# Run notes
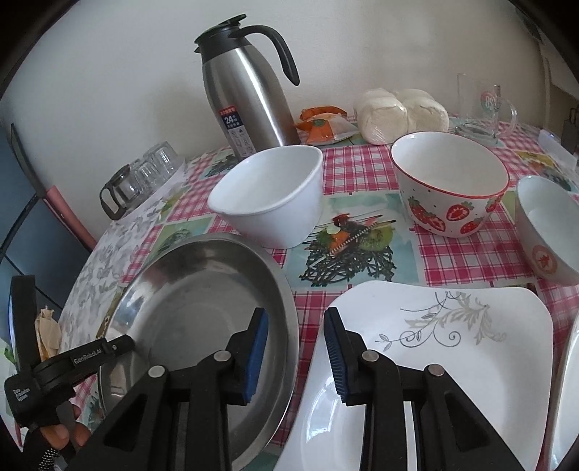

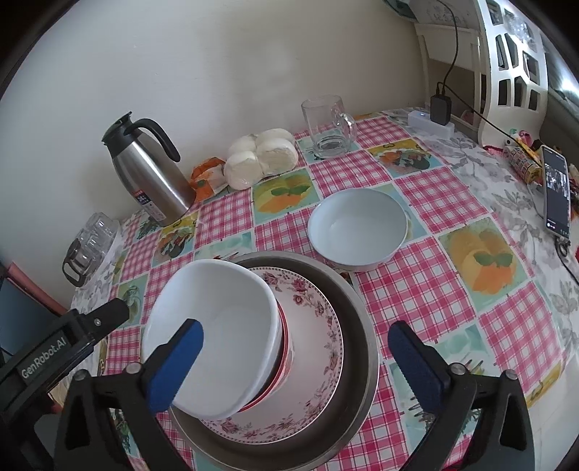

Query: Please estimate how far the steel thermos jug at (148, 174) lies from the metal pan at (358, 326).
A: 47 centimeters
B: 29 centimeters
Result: A
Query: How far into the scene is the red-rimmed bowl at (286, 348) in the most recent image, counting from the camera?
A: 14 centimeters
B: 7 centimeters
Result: A
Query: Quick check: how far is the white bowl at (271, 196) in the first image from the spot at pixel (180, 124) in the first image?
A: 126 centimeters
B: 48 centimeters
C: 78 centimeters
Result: B
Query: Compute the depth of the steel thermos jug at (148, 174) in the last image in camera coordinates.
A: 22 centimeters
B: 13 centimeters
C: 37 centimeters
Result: C
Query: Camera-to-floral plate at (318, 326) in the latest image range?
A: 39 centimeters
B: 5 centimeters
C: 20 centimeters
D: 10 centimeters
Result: C
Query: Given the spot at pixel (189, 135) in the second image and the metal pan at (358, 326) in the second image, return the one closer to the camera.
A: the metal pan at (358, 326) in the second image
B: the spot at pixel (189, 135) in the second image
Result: A
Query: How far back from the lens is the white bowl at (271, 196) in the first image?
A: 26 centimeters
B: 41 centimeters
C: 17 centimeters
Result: A
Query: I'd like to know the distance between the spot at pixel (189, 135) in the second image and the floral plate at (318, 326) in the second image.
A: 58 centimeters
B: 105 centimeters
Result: A
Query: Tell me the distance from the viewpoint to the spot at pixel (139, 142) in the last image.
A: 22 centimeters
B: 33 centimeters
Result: B
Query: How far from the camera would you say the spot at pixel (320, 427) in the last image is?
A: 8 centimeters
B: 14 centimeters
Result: B
